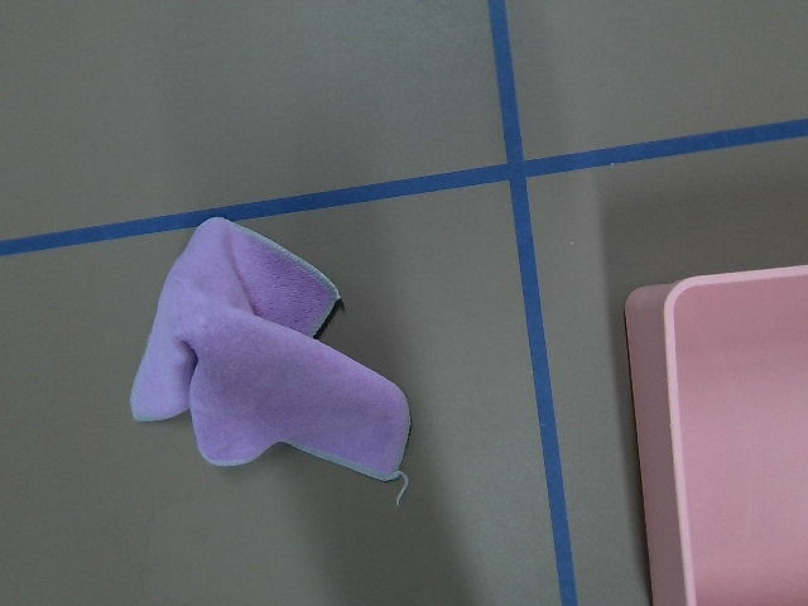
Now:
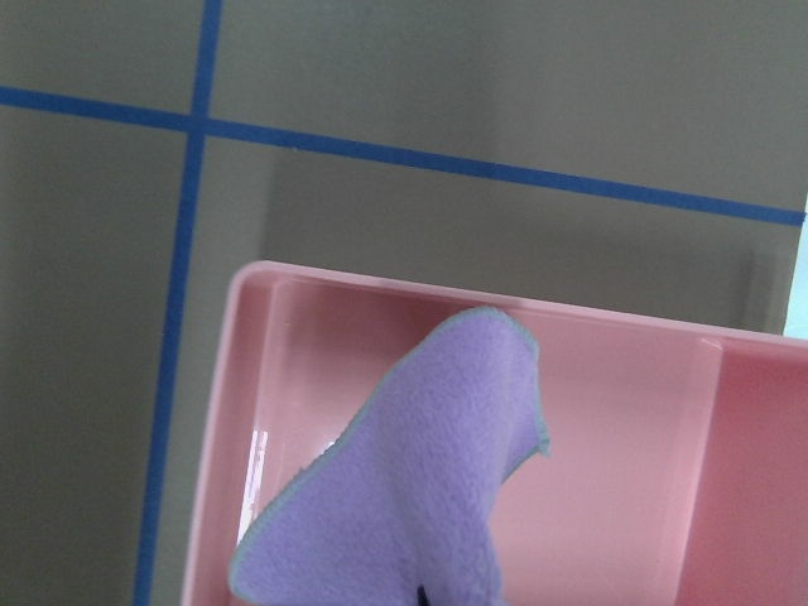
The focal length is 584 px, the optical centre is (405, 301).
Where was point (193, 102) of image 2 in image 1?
[508, 151]
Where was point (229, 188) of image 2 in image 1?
[559, 220]
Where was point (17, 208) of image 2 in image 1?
[381, 291]
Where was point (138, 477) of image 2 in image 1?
[541, 510]
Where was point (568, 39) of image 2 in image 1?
out of view
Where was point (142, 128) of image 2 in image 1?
[468, 189]
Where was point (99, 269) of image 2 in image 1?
[462, 326]
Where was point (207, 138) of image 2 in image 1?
[528, 180]
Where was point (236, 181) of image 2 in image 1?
[565, 211]
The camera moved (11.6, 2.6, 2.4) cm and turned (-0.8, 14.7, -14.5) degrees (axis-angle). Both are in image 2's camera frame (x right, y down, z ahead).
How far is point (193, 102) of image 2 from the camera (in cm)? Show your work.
Match in image 1: (508, 151)
Lens distortion: small
With the camera's turn undone = (508, 151) rotated by (0.8, -14.7, 14.5) degrees = (393, 157)
Parallax in x = 393 − 193 = 200 px
Pixels from centre = 393 − 405 = -12 px
Depth = (focal length × move right − pixels from centre × move ahead) ÷ parallax = (584 × 11.6 − (-12) × 2.4) ÷ 200 = (6774.4 − (-28.8)) ÷ 200 = 6803.2 ÷ 200 = 34.0 cm
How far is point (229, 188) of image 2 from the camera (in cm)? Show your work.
Match in image 1: (559, 220)
Lens distortion: small
With the camera's turn undone = (559, 220) rotated by (0.8, -14.7, 14.5) degrees = (423, 236)
Parallax in x = 423 − 229 = 194 px
Pixels from centre = 423 − 405 = 18 px
Depth = (focal length × move right − pixels from centre × move ahead) ÷ parallax = (584 × 11.6 − 18 × 2.4) ÷ 194 = (6774.4 − 43.2) ÷ 194 = 6731.2 ÷ 194 = 34.7 cm
